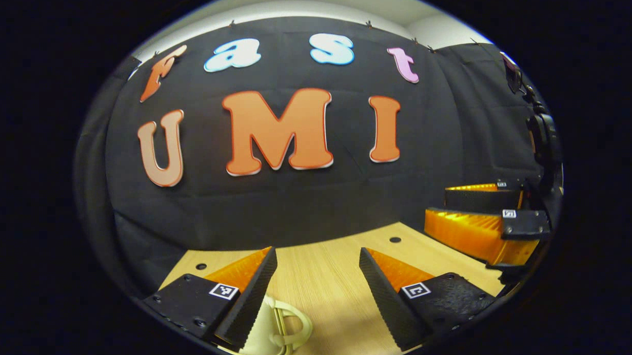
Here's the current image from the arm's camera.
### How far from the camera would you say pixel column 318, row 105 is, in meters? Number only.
0.553

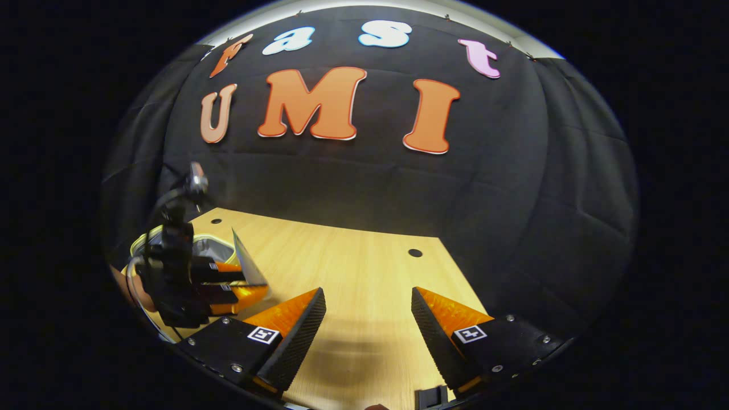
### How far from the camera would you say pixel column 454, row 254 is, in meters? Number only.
0.771

